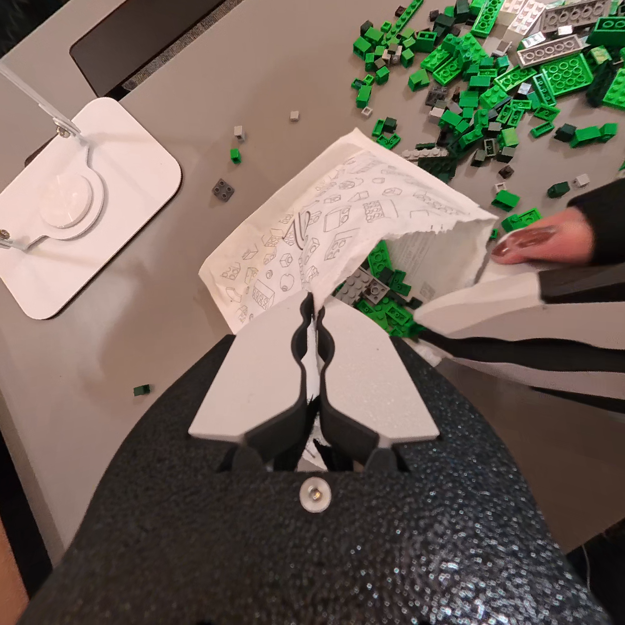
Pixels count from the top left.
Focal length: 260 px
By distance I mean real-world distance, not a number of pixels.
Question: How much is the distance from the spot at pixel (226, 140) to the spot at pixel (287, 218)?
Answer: 0.12 m.

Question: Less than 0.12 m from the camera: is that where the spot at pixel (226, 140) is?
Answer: No.

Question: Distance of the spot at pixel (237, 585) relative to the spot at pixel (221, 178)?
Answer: 0.29 m.

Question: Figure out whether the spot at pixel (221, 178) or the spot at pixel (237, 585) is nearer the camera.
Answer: The spot at pixel (237, 585).

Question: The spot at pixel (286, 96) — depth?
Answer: 0.27 m.

